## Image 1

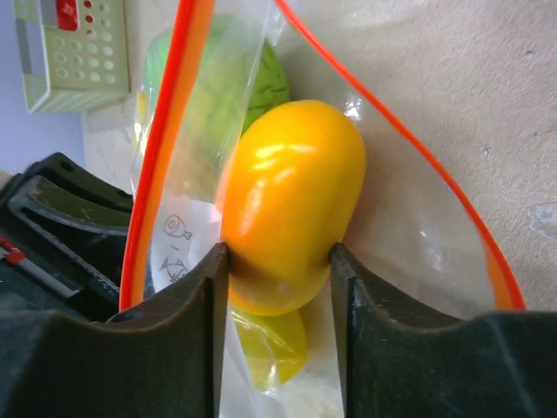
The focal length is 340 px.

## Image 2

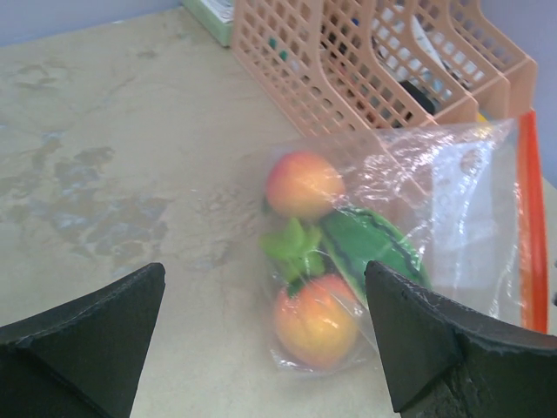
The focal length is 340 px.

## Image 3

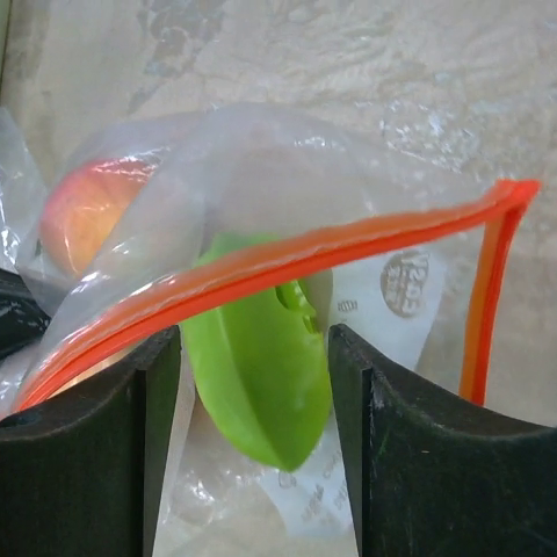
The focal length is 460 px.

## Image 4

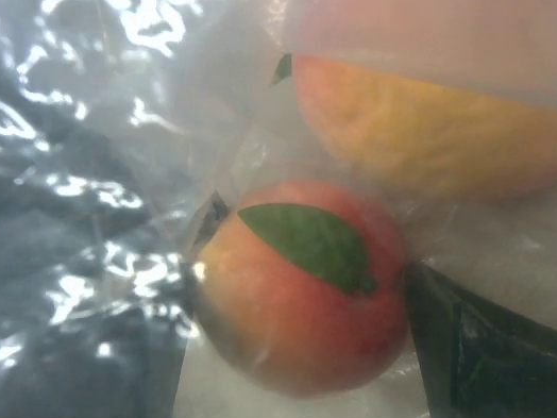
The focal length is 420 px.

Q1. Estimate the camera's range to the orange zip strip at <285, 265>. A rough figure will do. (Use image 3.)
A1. Depth: 152 millimeters.

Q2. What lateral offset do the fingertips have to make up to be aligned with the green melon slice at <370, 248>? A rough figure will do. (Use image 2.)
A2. Roughly 84 millimeters right.

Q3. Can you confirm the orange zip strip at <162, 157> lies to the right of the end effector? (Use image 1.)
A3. no

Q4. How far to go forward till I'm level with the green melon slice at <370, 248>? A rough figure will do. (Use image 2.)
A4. 92 millimeters or so.

